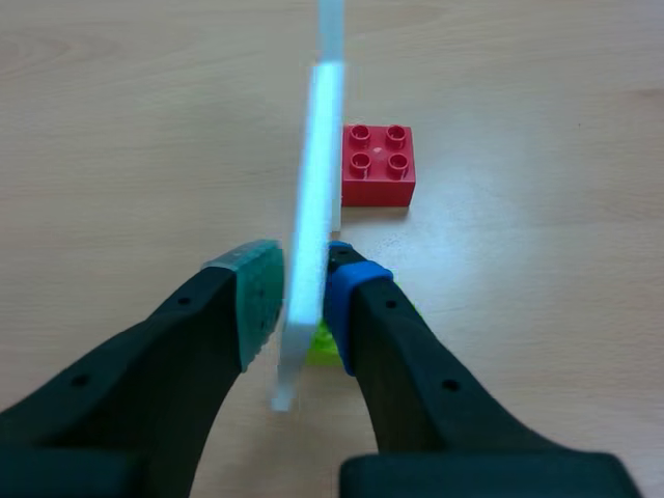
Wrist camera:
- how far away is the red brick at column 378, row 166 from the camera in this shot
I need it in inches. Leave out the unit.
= 7.1
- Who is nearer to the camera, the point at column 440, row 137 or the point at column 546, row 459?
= point at column 546, row 459
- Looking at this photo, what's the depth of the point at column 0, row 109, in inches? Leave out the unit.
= 9.4
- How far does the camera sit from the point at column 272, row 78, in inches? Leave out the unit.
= 9.3
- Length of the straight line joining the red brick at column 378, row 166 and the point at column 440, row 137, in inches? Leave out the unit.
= 2.1
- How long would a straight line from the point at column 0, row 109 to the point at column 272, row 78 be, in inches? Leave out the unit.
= 6.4
